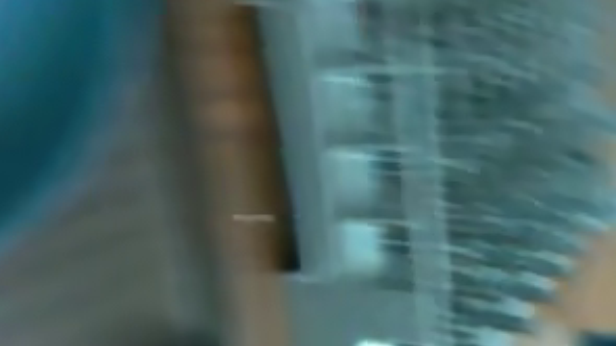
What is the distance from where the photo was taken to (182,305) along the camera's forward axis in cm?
34.6

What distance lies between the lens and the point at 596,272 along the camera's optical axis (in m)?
0.935

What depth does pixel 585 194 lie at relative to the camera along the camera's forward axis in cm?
68.3

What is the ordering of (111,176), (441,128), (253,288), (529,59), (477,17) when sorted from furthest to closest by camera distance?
(529,59)
(477,17)
(441,128)
(253,288)
(111,176)

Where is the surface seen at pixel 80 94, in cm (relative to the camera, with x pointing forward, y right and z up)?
(24.9, -7.5, 2.6)

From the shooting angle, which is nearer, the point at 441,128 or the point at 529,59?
the point at 441,128

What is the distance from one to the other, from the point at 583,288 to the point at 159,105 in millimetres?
808

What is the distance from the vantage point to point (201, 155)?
354 millimetres

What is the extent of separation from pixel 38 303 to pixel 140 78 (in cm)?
10.5

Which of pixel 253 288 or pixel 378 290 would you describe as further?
pixel 253 288

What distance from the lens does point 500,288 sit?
1.739 ft

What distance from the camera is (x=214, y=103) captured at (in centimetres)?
36.0

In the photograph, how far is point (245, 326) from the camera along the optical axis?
1.252ft

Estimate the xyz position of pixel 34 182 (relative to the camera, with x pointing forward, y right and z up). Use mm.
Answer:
(236, -85, -3)

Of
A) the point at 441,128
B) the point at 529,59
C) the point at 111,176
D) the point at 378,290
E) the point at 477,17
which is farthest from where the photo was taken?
the point at 529,59

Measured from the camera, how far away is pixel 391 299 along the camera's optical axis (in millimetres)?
357

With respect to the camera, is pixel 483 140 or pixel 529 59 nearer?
pixel 483 140

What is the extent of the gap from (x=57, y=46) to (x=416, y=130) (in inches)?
6.10

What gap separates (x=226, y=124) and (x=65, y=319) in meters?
0.124

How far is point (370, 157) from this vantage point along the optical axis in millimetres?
350

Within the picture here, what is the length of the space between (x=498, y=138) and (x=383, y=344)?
11.35 inches

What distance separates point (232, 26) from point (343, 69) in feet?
0.223

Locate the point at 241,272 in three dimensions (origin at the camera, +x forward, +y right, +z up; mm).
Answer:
(379, -34, -54)
